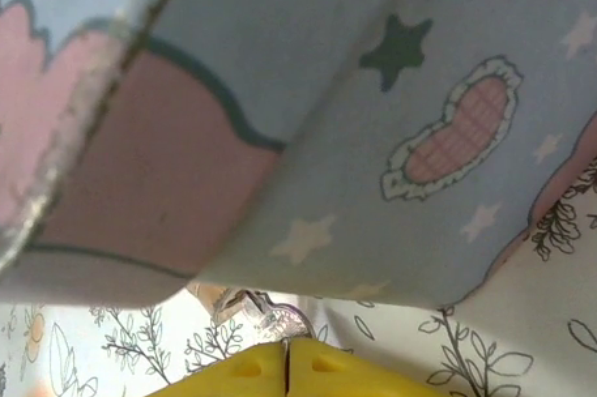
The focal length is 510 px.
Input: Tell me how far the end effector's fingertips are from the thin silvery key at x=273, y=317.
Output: 1.9cm
